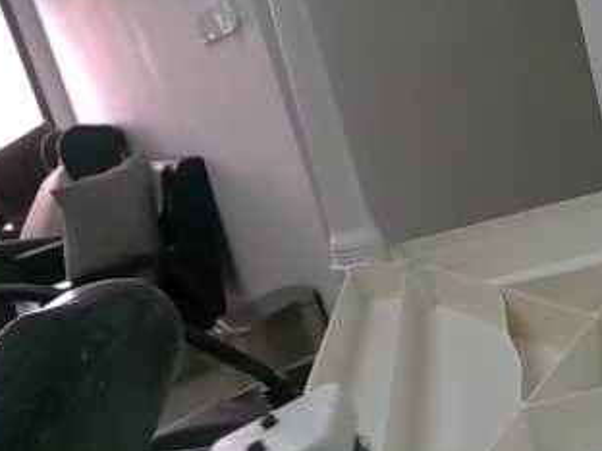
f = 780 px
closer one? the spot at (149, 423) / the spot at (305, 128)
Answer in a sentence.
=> Of the two, the spot at (149, 423) and the spot at (305, 128), the one nearest the camera is the spot at (149, 423).
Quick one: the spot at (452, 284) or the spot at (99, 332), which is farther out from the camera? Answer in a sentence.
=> For the spot at (99, 332) versus the spot at (452, 284), the deeper object is the spot at (452, 284).
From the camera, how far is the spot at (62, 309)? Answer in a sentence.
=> The spot at (62, 309) has a depth from the camera of 8.4cm.
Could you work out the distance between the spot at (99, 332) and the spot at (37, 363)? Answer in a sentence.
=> The vector from the spot at (99, 332) to the spot at (37, 363) has a length of 1.0cm.
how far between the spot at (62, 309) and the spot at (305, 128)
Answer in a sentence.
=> From the spot at (62, 309) to the spot at (305, 128) it is 56.3cm.
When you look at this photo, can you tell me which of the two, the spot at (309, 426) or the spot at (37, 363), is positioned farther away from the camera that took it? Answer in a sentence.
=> Between the spot at (309, 426) and the spot at (37, 363), the greater distance from the camera belongs to the spot at (309, 426).
